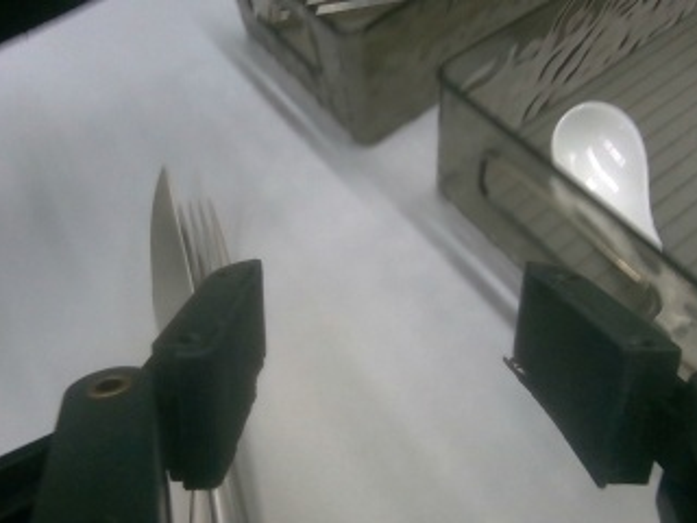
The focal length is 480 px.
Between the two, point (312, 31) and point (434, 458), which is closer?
point (434, 458)

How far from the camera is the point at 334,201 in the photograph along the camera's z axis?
260mm

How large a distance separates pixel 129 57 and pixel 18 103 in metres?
0.09

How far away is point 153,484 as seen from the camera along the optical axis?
0.05 meters

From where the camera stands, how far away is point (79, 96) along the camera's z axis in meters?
0.33

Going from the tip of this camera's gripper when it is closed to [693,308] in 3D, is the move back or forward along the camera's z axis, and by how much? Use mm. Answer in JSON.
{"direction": "forward", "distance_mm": 26}

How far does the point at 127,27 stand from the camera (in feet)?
1.19

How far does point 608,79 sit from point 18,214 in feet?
1.19

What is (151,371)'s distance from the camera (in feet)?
0.22

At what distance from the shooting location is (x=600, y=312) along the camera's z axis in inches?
3.05

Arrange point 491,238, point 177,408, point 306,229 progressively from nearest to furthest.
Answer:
point 177,408 → point 491,238 → point 306,229

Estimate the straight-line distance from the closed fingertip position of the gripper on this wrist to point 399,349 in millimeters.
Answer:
110

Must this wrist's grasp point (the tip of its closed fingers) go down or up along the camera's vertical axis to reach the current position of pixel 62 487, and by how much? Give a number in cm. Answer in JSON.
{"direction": "down", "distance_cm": 1.7}

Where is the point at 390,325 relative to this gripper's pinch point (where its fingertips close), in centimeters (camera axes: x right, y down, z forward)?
(1.1, 2.3, 11.0)

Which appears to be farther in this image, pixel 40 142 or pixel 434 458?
pixel 40 142

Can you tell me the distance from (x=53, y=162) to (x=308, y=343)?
21.8 cm

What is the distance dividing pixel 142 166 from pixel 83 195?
39 millimetres

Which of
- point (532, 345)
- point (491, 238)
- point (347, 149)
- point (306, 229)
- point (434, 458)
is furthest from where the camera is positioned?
point (347, 149)

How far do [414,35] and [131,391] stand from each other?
8.53 inches

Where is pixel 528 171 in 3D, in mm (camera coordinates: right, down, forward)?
(64, -32, 169)

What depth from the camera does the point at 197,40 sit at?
0.34 m

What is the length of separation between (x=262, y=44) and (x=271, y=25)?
0.03 metres

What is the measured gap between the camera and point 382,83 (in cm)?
24.1

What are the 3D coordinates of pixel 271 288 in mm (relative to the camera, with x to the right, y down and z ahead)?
(-39, 14, 241)

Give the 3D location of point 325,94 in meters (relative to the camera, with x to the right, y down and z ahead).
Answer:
(-0.013, -0.096, 0.273)

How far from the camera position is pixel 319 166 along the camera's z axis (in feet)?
0.90

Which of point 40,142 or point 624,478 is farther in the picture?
point 40,142
